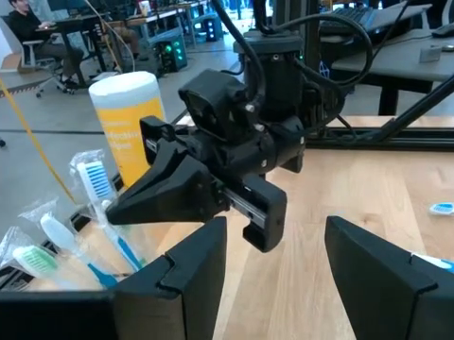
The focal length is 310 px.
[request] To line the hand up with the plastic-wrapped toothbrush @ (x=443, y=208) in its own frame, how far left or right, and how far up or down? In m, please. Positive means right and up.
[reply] 0.283, -0.150
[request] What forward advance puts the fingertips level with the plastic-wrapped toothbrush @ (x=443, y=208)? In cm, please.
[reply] 31.5
